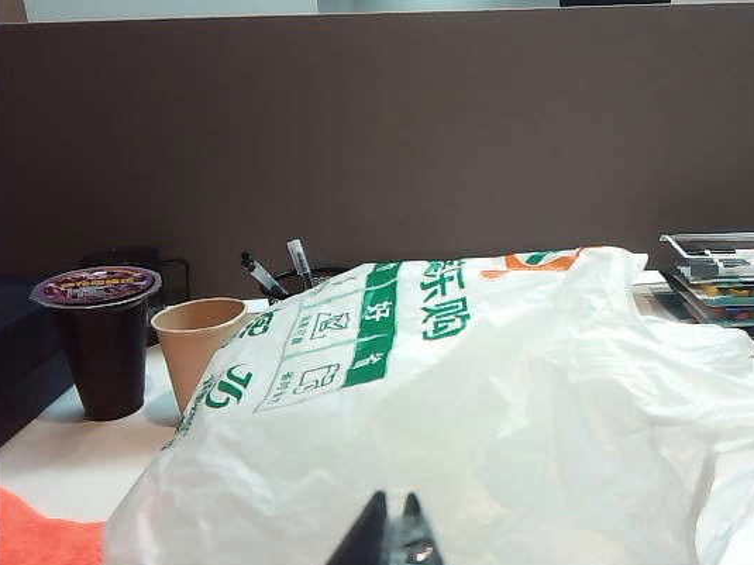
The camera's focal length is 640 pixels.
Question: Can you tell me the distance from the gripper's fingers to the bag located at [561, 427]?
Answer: 188 millimetres.

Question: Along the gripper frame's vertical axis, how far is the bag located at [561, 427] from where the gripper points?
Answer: Down 115 millimetres.

